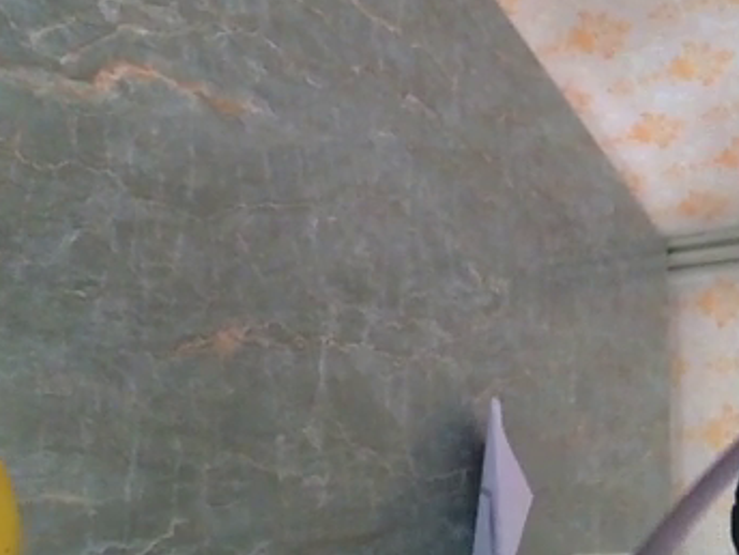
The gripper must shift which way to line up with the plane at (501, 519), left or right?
right

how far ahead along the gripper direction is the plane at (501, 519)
26.1 centimeters

